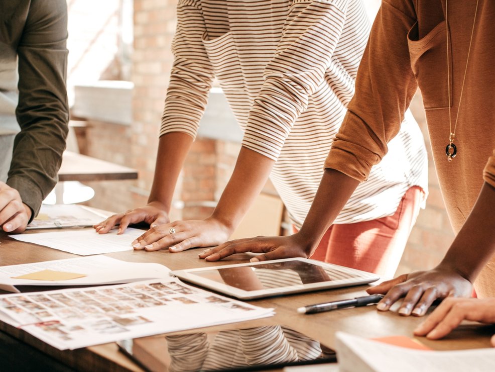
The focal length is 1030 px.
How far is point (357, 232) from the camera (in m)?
1.799
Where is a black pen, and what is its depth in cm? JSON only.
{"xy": [340, 304], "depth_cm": 116.8}
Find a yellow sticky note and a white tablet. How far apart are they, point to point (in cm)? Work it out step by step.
Yellow sticky note: pixel (50, 275), depth ≈ 128.7 cm
White tablet: pixel (274, 276), depth ≈ 129.1 cm
Gap in the image plane ≈ 28.0 cm
Depth gap = 129.1 - 128.7 = 0.4 cm
Total distance = √(gap in the image plane² + depth gap²) = √(28.0² + 0.4²) = 28.0 cm
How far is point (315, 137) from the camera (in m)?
1.845
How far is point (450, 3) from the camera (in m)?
1.441
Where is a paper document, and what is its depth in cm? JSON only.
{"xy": [116, 312], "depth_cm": 110.4}
